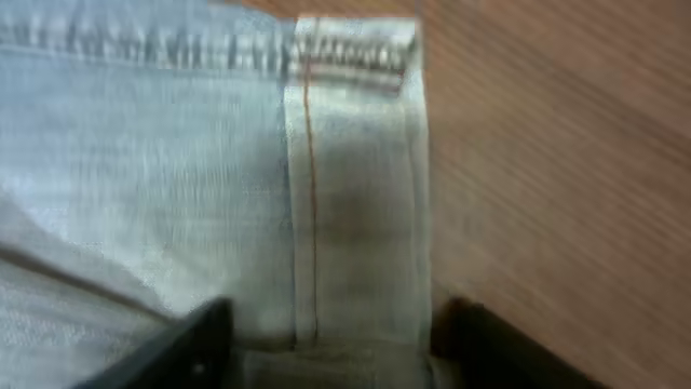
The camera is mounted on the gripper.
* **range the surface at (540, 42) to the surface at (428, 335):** 0.09 m
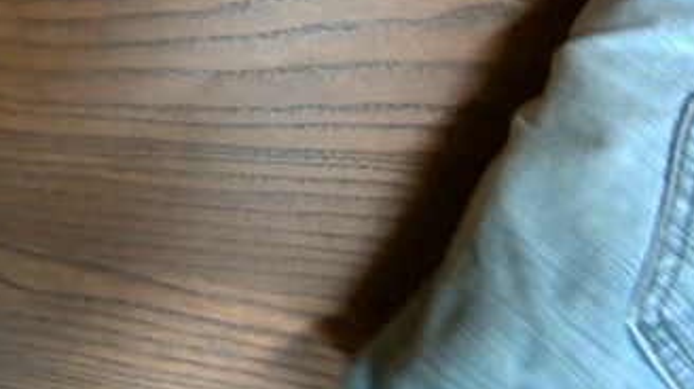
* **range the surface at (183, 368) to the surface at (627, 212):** 0.16 m
